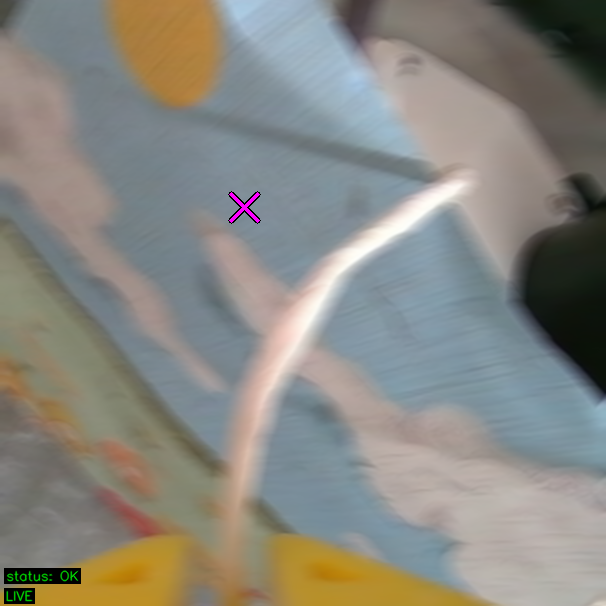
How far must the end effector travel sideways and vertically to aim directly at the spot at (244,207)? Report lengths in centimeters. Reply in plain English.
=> 0.3 cm right and 2.6 cm up, roughly.
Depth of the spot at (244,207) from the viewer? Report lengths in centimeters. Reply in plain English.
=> Estimated at 14.3 cm.
